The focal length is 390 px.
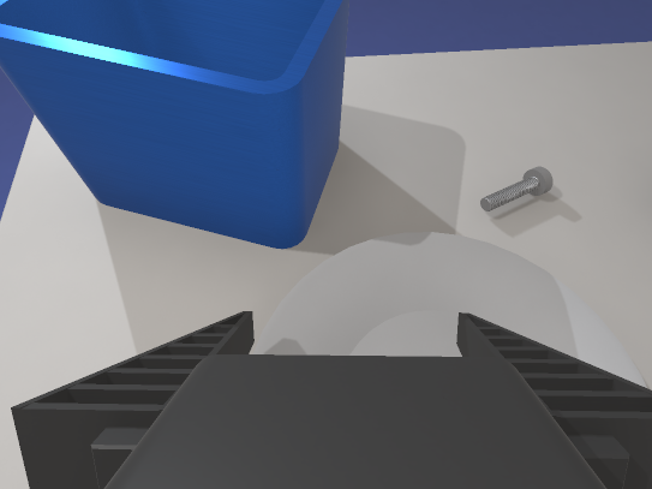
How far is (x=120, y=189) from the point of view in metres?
0.19

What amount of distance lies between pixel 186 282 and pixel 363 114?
149mm

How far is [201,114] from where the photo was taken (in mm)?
134

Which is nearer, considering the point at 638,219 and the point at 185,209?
the point at 185,209

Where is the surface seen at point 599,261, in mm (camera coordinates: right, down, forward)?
(140, 9, 196)

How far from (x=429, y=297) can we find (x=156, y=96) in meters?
0.13

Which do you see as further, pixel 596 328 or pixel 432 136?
pixel 432 136

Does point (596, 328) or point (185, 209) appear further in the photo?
point (185, 209)

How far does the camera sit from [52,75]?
138 mm

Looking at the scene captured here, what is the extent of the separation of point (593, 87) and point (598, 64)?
32 millimetres

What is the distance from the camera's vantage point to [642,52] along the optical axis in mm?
302

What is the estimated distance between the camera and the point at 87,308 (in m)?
0.17

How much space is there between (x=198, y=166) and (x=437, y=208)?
0.12 m

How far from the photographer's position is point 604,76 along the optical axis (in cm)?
28.3

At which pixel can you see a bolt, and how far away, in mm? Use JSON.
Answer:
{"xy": [531, 184], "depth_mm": 208}

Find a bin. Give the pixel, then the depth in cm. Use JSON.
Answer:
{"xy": [175, 112], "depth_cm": 13.6}

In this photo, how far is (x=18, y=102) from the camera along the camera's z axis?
129.6 centimetres

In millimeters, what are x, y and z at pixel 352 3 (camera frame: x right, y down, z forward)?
(115, -1039, 1712)

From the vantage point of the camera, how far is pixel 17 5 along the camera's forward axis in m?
0.15
